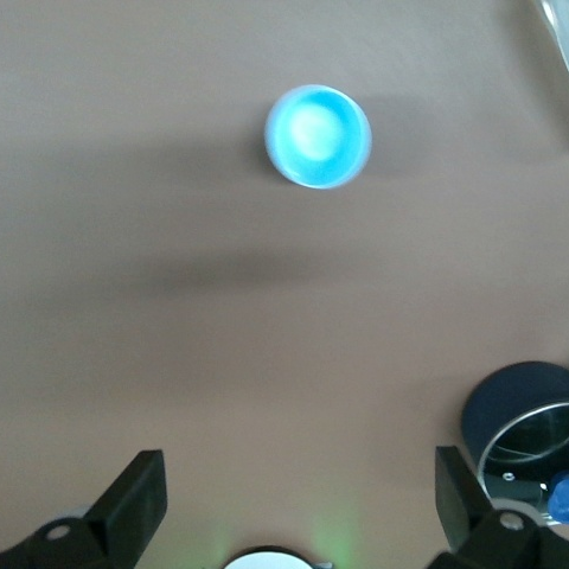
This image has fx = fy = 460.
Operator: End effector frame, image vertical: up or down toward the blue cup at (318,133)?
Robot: up
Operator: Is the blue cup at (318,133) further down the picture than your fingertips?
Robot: no
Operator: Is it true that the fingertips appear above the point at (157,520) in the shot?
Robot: yes
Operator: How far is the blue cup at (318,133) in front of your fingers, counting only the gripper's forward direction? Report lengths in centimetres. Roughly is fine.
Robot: 28 cm
